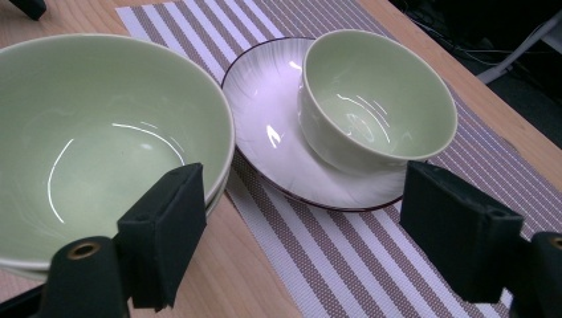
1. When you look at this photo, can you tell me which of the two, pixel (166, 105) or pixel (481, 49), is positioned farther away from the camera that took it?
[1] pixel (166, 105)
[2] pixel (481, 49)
[2]
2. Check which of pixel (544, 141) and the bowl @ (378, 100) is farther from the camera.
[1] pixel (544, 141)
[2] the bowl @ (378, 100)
[1]
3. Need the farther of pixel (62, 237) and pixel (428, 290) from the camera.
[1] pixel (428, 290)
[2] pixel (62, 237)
[1]
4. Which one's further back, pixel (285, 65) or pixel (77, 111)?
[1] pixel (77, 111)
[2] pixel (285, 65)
[2]
